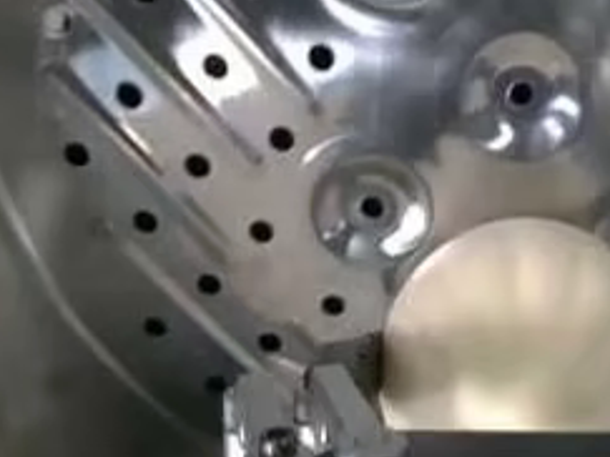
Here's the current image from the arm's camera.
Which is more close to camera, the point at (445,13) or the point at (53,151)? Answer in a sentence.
Of the point at (445,13) and the point at (53,151), nearest the camera position is the point at (445,13).
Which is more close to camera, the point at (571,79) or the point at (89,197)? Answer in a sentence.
Of the point at (571,79) and the point at (89,197), nearest the camera position is the point at (571,79).
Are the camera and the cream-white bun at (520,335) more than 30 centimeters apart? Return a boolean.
false
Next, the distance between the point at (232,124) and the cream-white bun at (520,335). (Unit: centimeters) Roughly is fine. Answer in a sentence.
The point at (232,124) and the cream-white bun at (520,335) are 10 centimeters apart.
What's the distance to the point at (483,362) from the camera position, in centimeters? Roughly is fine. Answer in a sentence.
In camera coordinates, the point at (483,362) has a depth of 22 centimeters.
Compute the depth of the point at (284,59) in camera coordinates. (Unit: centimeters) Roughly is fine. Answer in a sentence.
From the viewpoint of this photo, the point at (284,59) is 21 centimeters away.
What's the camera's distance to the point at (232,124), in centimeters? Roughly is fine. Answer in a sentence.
By my estimate, the point at (232,124) is 22 centimeters from the camera.
